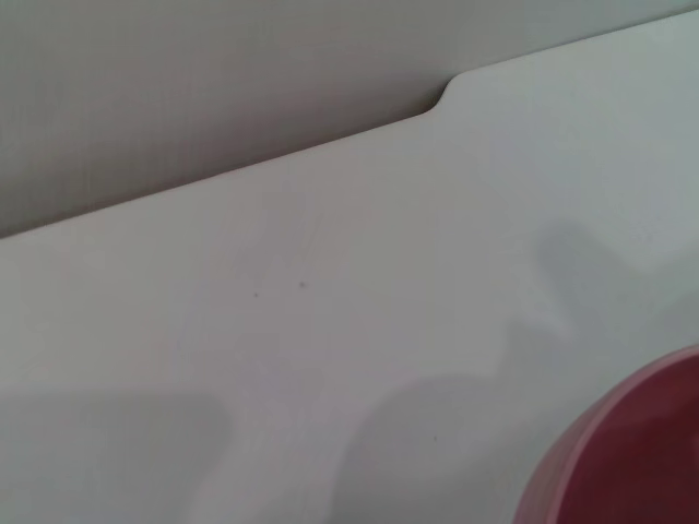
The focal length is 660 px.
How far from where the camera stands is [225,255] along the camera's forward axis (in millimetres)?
324

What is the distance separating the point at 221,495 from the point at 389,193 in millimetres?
192

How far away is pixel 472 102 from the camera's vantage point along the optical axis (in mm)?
450

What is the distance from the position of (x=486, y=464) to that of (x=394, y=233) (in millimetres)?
130

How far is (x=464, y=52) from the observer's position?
449 millimetres

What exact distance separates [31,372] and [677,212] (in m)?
0.384

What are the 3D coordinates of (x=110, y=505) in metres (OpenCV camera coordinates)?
(-0.084, 0.088, 0.244)

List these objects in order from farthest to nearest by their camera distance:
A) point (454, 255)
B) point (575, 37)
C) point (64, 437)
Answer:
point (575, 37) → point (454, 255) → point (64, 437)

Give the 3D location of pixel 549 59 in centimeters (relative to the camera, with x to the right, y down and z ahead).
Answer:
(15.6, -15.5, 50.5)

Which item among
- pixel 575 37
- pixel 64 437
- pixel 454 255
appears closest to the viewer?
pixel 64 437

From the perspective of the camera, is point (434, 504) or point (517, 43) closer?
point (434, 504)

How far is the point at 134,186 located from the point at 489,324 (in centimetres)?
20.2

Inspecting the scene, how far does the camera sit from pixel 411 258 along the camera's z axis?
0.352m

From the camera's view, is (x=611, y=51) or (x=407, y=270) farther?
(x=611, y=51)

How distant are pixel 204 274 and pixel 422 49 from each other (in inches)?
8.21

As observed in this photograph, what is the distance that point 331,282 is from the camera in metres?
0.330

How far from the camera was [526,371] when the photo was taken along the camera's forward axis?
326 millimetres

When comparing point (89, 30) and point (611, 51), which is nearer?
point (89, 30)

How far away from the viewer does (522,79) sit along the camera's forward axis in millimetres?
480

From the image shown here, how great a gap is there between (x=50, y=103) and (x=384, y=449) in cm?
20.8

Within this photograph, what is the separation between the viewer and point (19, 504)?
0.777 ft

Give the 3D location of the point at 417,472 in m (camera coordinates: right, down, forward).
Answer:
(0.032, 0.087, 0.281)

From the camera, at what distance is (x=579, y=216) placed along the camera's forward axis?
40.5 centimetres
